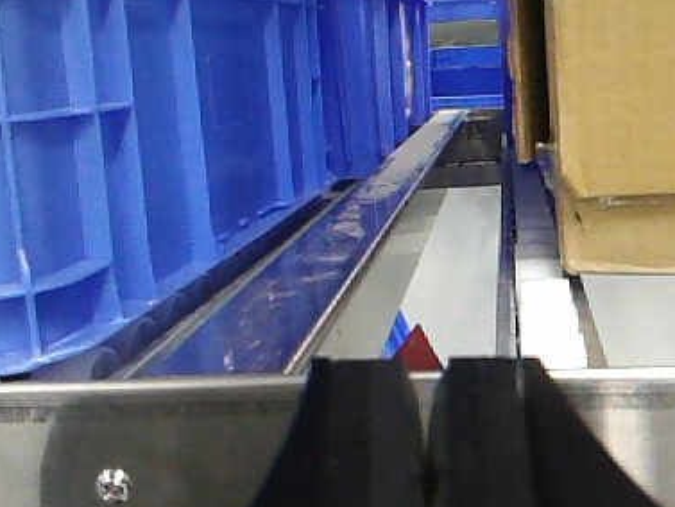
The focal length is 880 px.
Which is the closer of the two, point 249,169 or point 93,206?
point 93,206

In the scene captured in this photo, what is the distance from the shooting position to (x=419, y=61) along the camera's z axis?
99.7 cm

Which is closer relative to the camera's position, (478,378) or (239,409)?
(478,378)

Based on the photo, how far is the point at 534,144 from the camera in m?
0.42

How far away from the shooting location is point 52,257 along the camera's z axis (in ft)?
1.03

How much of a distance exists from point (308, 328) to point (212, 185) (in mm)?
128

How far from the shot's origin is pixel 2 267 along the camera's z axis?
30.3 cm

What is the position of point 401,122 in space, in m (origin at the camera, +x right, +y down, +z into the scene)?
(0.063, -0.128, 0.864)

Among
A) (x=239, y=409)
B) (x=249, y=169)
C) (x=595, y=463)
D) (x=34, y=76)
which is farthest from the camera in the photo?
(x=249, y=169)

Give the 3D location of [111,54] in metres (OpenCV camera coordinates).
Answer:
(-0.084, -0.074, 0.337)

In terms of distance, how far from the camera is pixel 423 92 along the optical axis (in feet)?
3.39

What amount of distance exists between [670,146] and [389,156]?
1.435 ft

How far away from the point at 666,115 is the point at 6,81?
9.62 inches

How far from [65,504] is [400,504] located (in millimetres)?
186

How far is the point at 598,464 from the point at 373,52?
68.5cm

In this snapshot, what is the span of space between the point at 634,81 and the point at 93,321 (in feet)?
0.74

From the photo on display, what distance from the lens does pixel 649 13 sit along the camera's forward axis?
0.34m

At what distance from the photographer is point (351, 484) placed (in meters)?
0.09

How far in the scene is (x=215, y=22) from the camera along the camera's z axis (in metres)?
0.45

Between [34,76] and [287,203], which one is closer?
[34,76]

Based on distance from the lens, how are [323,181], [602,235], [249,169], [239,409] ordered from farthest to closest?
[323,181] > [249,169] > [602,235] > [239,409]

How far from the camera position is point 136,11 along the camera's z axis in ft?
1.17

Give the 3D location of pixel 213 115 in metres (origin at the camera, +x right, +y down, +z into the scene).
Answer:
(-0.060, -0.068, 0.439)
